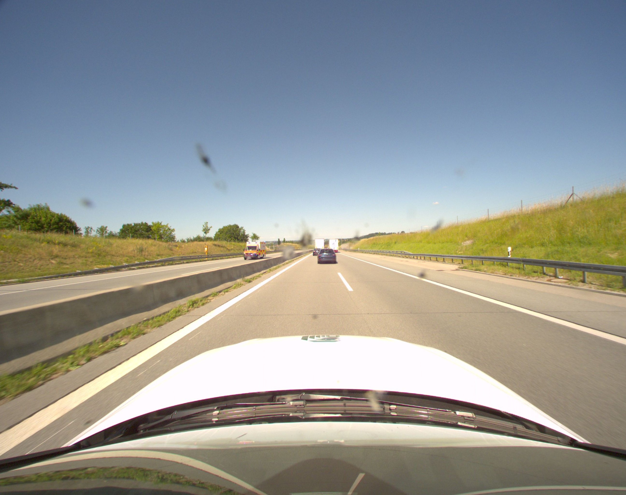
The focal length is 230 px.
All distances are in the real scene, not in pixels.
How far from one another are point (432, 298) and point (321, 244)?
57230 millimetres

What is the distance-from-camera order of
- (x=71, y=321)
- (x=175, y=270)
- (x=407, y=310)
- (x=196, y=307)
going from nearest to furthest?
(x=71, y=321), (x=407, y=310), (x=196, y=307), (x=175, y=270)

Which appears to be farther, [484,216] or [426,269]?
[484,216]

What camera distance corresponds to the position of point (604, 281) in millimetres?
8097

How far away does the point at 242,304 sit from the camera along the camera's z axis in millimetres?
6407

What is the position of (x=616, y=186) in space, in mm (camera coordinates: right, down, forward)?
(17378, -3413, 13616)

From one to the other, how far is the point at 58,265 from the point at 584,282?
31682 mm

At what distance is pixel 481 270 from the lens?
526 inches

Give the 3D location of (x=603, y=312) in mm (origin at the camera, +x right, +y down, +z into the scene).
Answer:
(6348, 1455, 5193)

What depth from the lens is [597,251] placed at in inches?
407

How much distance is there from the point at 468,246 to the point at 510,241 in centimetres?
461

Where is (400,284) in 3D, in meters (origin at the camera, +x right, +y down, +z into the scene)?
(3.28, 1.50, 9.30)

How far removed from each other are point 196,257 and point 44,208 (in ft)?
93.8

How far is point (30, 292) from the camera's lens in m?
10.0

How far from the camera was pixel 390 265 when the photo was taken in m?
19.4

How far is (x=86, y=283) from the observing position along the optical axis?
12549 mm

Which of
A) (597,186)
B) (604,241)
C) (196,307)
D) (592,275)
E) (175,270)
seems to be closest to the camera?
(196,307)

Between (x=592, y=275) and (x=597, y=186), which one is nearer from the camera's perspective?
(x=592, y=275)

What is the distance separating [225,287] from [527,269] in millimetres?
13812

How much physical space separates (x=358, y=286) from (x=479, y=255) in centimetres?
1498

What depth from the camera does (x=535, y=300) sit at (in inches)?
251

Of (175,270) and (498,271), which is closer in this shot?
(498,271)

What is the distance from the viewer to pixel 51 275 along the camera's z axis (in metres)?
15.4
